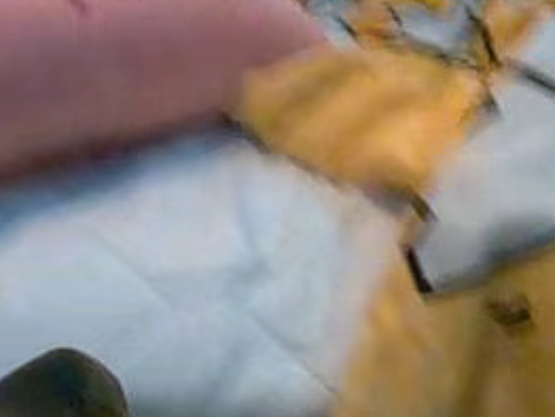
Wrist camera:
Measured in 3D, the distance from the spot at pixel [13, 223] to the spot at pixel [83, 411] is 0.381 meters.
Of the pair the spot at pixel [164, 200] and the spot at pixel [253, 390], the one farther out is the spot at pixel [164, 200].
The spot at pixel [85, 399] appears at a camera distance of 0.088 meters.
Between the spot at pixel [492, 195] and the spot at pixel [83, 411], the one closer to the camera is the spot at pixel [83, 411].
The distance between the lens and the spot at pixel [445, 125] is 0.414 meters.
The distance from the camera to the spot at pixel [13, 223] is 0.450 meters.
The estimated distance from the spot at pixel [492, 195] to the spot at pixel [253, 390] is 0.128 meters.
